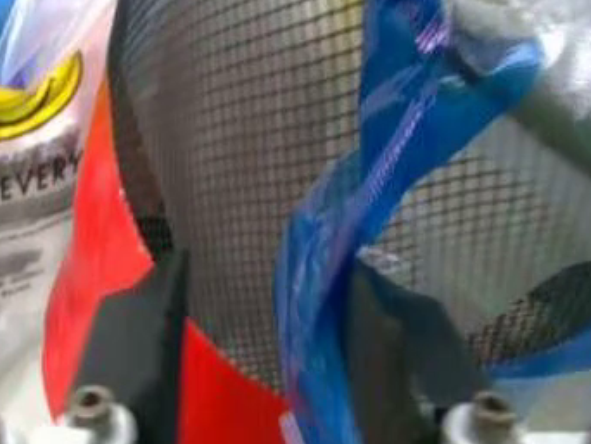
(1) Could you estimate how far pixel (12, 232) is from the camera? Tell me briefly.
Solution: 38.5 cm, roughly.
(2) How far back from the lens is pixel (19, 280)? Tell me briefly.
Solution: 39.9 cm or so.
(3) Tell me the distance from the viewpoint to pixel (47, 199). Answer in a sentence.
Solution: The camera is 39.1 cm from pixel (47, 199).
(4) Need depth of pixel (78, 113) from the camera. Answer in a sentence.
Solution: It's roughly 39.1 cm from the lens.
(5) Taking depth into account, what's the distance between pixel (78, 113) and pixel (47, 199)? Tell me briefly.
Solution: Around 5.2 cm.
